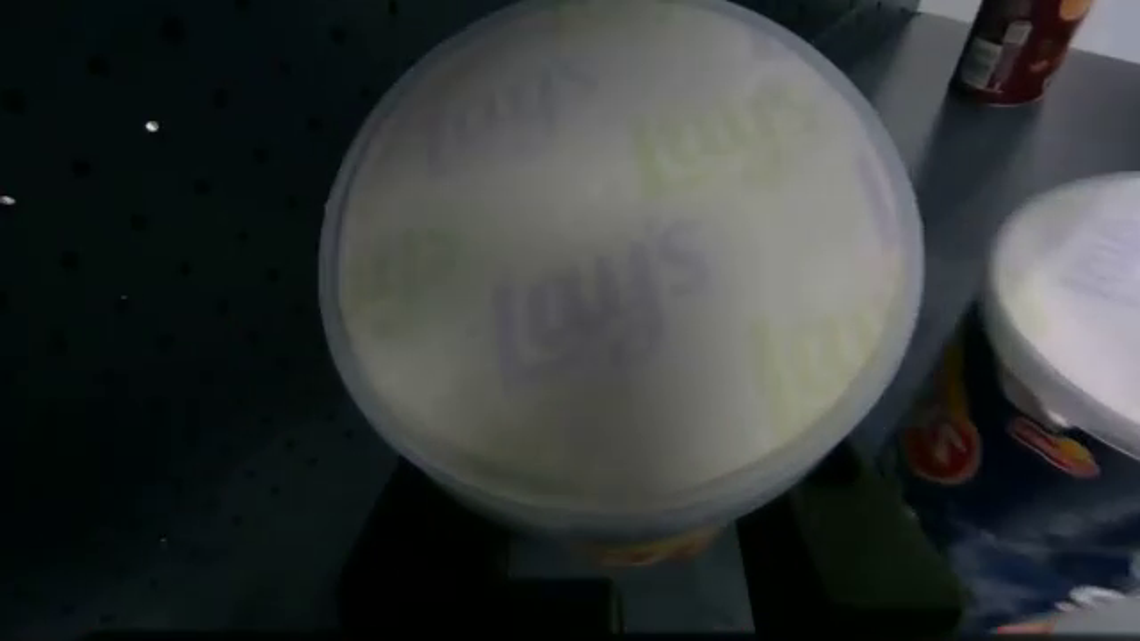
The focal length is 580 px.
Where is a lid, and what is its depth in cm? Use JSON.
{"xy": [1062, 303], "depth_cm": 10.7}
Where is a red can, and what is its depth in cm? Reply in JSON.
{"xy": [1023, 32], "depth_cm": 39.2}
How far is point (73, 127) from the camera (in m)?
0.208
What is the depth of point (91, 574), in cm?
29.8
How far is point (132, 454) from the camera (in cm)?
28.3
